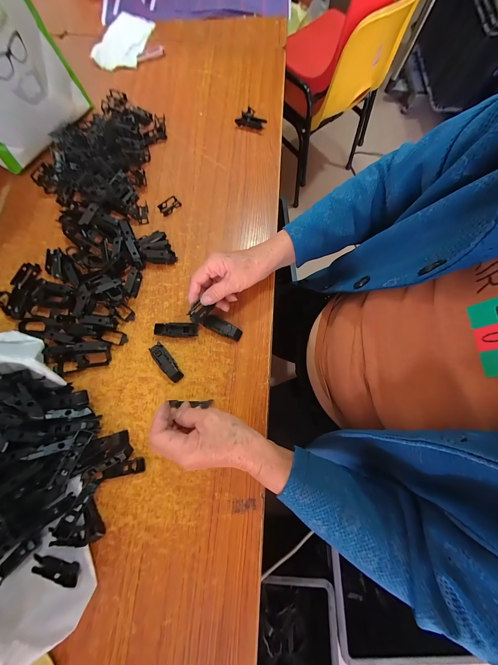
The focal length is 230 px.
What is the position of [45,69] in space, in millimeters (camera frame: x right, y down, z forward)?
(-327, -424, 366)

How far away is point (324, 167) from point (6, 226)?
4.172ft

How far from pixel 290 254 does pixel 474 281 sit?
0.206 meters

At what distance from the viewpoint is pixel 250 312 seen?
0.378 m

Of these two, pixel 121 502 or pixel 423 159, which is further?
pixel 121 502

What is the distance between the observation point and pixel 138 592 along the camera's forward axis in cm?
28.5

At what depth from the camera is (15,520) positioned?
11.06 inches

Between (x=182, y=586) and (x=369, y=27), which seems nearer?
(x=182, y=586)

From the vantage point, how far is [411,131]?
52.19 inches

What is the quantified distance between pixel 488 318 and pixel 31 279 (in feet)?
1.895

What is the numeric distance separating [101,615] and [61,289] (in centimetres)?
44.1

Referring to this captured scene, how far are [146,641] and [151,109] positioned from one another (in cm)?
94.9

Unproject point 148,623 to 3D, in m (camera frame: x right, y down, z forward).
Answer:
(-0.122, 0.352, 0.276)

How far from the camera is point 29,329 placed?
1.179ft

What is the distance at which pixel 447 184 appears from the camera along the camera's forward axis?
0.208 metres

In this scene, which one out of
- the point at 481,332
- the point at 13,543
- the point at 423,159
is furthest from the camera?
the point at 13,543

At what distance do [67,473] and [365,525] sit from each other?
1.153 ft

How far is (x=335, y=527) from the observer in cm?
23.0

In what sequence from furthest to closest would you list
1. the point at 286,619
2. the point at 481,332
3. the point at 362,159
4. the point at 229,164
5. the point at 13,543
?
the point at 362,159 → the point at 286,619 → the point at 229,164 → the point at 13,543 → the point at 481,332

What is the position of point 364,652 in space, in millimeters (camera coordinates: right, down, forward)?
(251, 697, 496)

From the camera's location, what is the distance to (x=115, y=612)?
0.924 ft

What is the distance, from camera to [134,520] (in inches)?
12.04

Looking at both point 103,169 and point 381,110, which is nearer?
point 103,169
